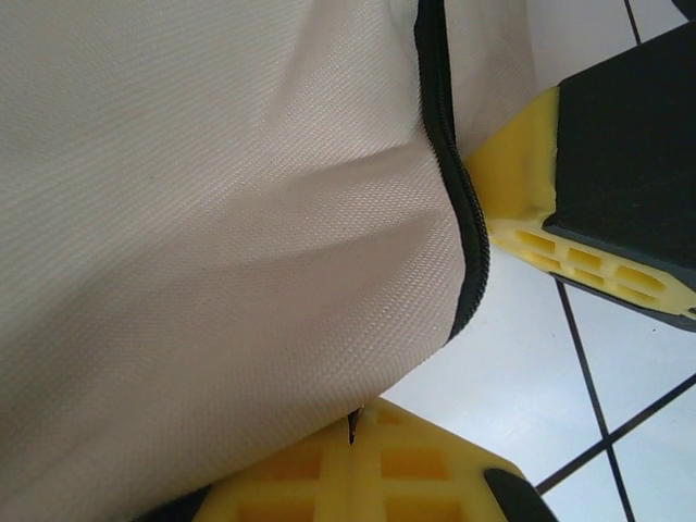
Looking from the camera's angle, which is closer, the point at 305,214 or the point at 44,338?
the point at 44,338

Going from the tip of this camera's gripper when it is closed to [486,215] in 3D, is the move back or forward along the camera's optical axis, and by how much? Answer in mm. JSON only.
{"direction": "forward", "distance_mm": 21}

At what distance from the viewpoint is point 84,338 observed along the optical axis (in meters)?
0.091

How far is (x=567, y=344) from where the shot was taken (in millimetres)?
160

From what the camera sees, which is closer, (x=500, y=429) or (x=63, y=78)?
(x=63, y=78)

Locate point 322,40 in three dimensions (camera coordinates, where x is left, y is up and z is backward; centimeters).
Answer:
(0.7, 6.3, -12.1)

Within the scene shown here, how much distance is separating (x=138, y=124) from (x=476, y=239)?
0.086 metres

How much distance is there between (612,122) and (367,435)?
82 millimetres

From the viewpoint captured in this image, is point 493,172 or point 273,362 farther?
point 493,172

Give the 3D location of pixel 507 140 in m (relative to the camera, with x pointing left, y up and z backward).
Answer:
(-0.042, 0.032, -0.112)

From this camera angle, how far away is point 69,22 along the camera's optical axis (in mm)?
99

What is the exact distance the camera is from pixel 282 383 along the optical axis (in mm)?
77

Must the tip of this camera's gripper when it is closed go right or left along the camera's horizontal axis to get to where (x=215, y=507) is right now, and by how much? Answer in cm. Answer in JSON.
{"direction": "left", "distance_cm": 1.8}

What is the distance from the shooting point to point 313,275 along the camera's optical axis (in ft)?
0.326

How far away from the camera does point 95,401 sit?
87 mm

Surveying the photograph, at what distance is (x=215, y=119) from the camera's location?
10.8 centimetres

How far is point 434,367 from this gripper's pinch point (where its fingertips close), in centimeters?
4.9

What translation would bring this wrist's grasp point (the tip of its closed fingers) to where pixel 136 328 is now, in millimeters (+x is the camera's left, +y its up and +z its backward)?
(47, 20, 0)

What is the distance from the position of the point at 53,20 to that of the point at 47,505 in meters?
0.101

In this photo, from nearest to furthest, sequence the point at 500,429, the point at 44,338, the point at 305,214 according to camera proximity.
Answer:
the point at 44,338 < the point at 305,214 < the point at 500,429

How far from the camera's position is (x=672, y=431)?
0.179 m

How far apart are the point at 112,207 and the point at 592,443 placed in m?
0.177

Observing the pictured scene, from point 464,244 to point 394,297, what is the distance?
0.027m

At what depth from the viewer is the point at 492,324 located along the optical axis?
0.147 m

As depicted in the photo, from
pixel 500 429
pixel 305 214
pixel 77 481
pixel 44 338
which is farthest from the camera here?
pixel 500 429

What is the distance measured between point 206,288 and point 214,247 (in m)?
0.011

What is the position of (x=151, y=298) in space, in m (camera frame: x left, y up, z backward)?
(0.044, -0.008, -0.098)
